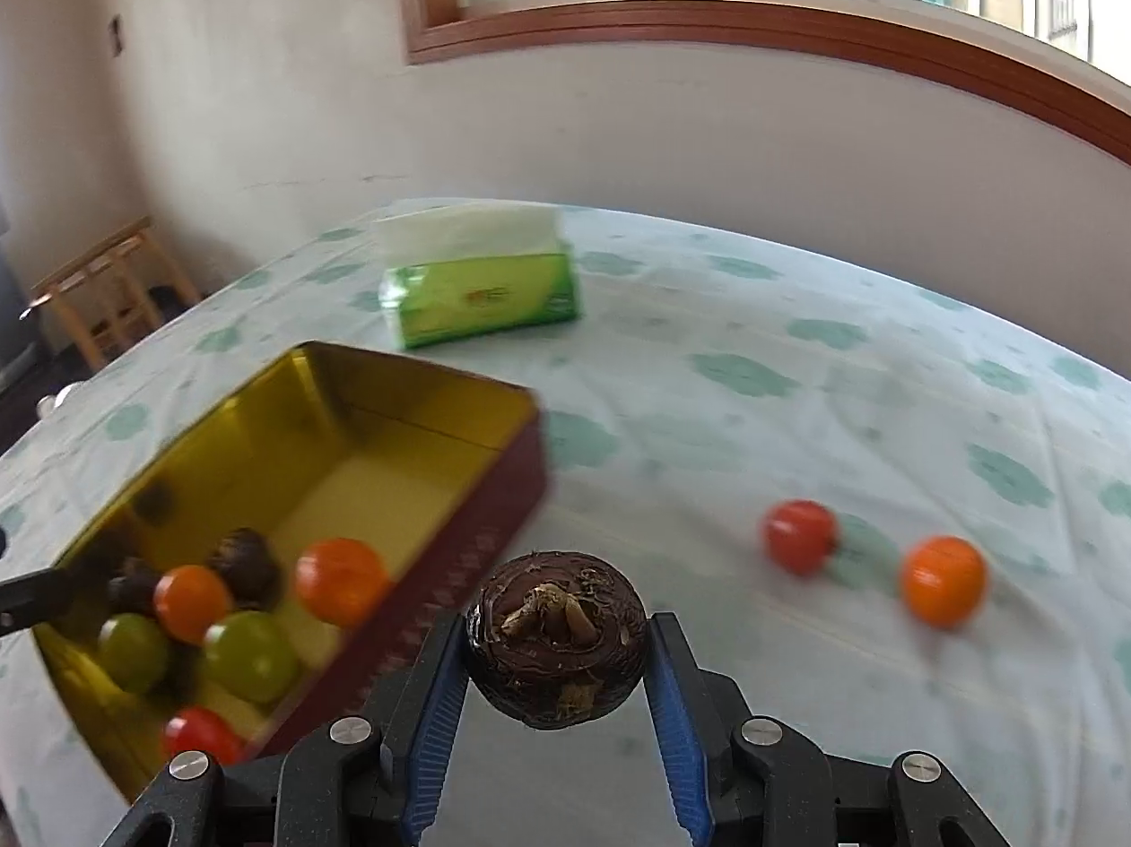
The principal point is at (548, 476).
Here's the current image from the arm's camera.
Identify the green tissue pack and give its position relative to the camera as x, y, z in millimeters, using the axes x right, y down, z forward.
-57, -144, 353
